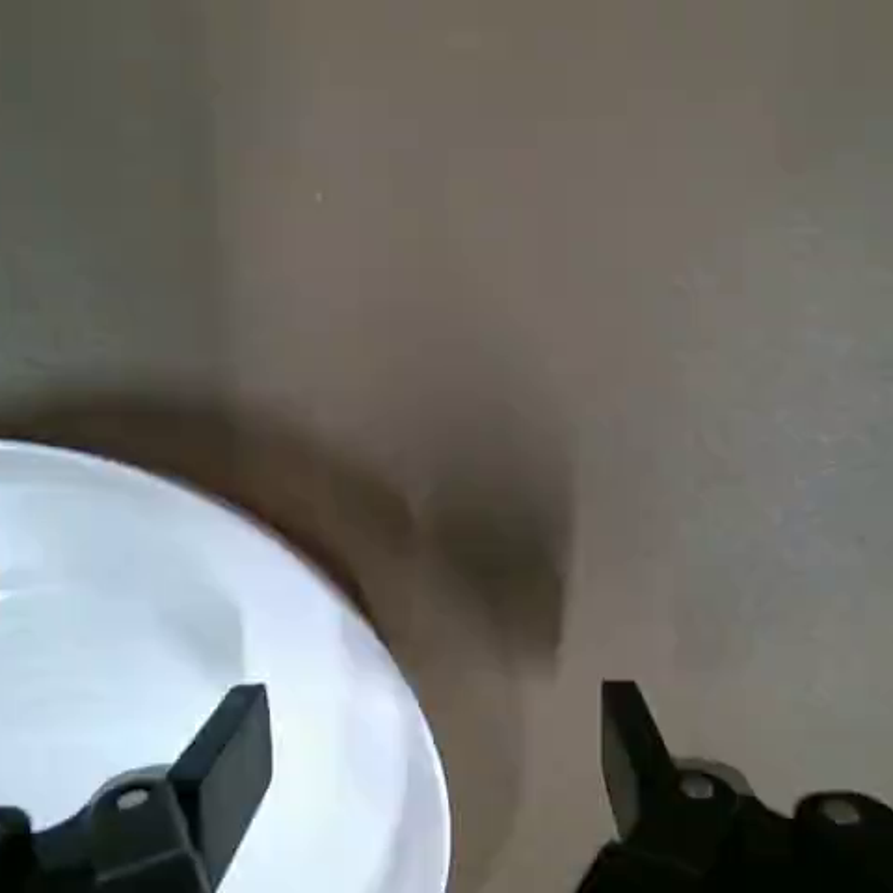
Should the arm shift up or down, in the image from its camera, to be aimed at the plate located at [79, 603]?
up
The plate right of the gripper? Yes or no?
no
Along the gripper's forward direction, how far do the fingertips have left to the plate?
1.5 cm
